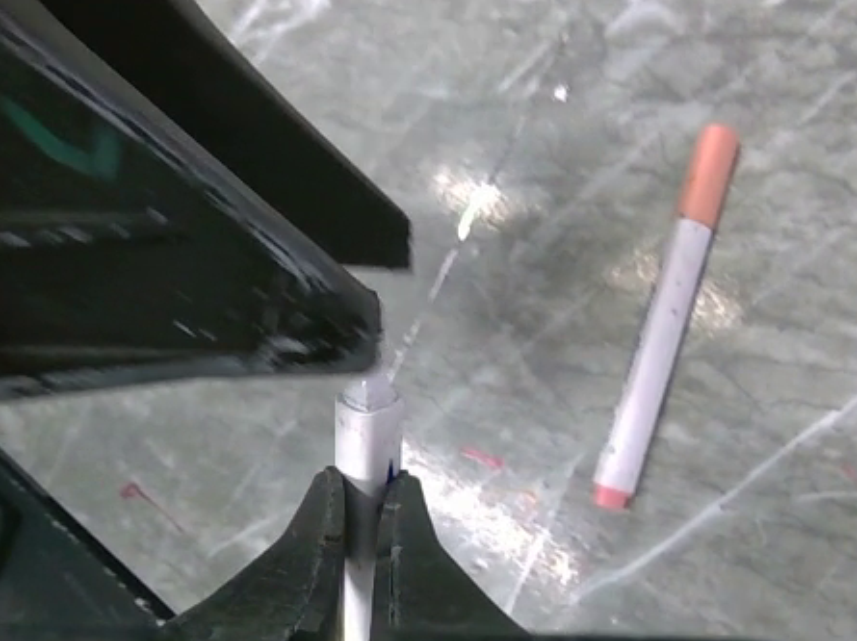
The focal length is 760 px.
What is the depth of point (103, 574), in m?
0.346
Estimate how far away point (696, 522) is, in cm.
23.2
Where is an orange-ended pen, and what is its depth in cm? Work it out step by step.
Position in the image: (700, 206)
Opposite edges: (608, 506), (725, 125)
Apparent size = sqrt((725 - 608)**2 + (506 - 125)**2) = 399 px
Real size ~ 12.2 cm
Depth = focal length * real size / apparent size = 760 * 12.2 / 399 = 23.2 cm
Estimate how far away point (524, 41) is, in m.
0.271
